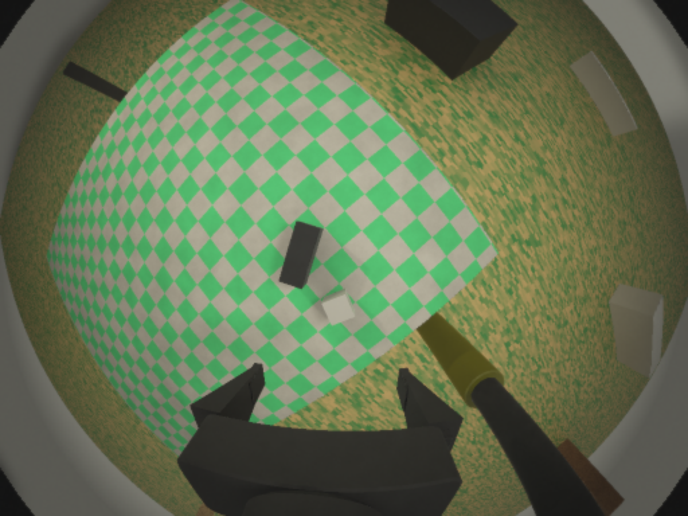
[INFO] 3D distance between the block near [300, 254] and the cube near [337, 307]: 0.089 m
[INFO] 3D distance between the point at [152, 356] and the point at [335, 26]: 1.749 m
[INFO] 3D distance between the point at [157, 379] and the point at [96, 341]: 0.249 m
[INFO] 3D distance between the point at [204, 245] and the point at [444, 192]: 0.395 m
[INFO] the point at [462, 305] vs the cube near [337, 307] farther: The point at [462, 305]
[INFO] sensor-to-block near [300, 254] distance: 0.326 m
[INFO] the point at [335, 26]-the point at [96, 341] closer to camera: The point at [96, 341]
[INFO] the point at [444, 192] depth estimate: 0.358 m
